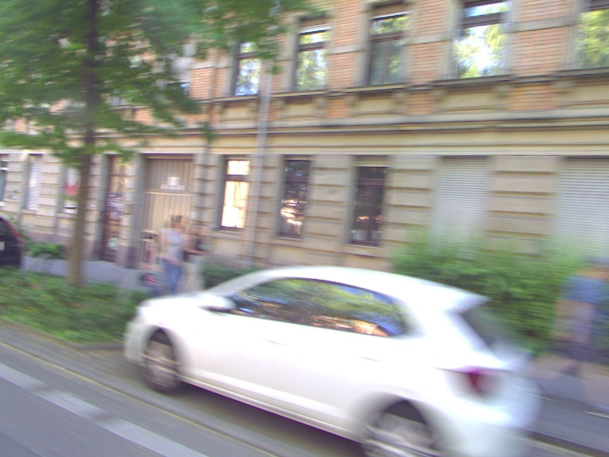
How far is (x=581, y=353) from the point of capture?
5387 millimetres

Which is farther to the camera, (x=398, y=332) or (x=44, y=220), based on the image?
(x=44, y=220)

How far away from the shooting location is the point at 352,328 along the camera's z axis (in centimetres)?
417

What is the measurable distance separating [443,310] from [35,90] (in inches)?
251

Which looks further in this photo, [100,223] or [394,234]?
[100,223]

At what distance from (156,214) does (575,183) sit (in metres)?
11.8

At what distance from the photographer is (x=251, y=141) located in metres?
12.7

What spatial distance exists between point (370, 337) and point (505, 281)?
406 cm

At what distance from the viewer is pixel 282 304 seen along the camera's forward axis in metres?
4.07

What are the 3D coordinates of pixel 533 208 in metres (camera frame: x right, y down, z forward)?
(4.40, -0.36, 9.24)

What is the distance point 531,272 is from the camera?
786 centimetres

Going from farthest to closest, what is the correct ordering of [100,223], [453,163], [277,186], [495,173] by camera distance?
[100,223] > [277,186] > [453,163] > [495,173]

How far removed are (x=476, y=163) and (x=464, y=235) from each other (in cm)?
150

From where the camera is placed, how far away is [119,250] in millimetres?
14846

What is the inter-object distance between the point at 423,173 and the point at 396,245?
5.31 feet

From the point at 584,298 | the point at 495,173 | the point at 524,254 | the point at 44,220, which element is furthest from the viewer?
the point at 44,220

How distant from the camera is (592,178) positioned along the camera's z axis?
29.7 ft

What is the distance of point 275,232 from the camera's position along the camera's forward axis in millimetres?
12210

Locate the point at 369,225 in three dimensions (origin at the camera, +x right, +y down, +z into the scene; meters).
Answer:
(1.51, -0.06, 11.14)

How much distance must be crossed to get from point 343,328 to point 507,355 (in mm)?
1277

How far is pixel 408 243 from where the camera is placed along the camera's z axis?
33.6 ft

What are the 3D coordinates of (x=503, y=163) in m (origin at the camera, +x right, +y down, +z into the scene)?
(3.95, -1.23, 9.56)

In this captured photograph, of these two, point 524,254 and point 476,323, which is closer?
point 476,323
